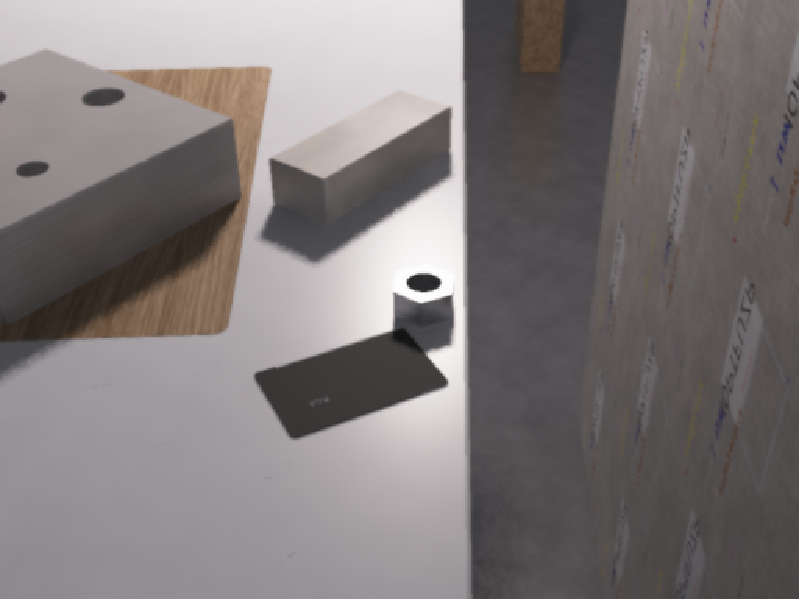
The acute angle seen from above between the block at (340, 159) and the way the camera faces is 39 degrees.
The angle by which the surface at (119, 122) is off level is 0 degrees.
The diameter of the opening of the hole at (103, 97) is 0.028 m.
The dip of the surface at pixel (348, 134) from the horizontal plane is 0 degrees.
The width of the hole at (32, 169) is 0.019 m.
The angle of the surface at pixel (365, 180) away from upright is 0 degrees.
